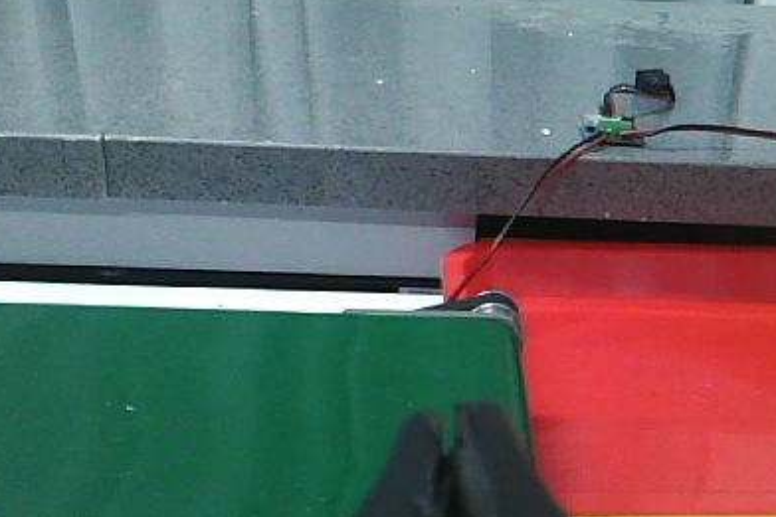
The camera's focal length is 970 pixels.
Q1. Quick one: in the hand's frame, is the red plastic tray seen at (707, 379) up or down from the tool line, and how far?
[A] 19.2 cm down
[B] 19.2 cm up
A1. [A]

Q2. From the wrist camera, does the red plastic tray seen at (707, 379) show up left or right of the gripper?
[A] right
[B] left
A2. [A]

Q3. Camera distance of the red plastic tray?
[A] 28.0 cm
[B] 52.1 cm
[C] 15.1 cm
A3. [B]

